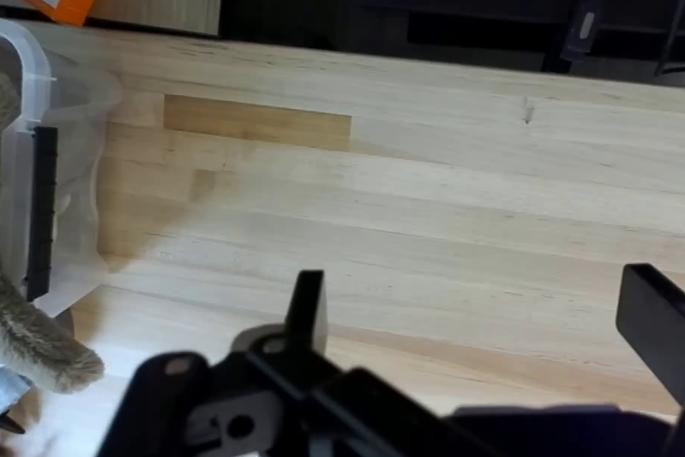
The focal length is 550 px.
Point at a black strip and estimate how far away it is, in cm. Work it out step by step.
Location: (41, 213)
Edges: (35, 298), (46, 127)
Size in pixels = sqrt((46 - 35)**2 + (298 - 127)**2) = 171 px
Actual size ~ 13.3 cm
Distance = focal length * actual size / size in pixels = 550 * 13.3 / 171 = 42.8 cm
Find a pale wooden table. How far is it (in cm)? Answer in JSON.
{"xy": [364, 208], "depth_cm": 51.7}
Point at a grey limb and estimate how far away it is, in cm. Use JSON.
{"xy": [34, 338], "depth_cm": 41.0}
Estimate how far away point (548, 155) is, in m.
0.483
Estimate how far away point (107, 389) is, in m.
0.593
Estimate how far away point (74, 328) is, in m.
0.586
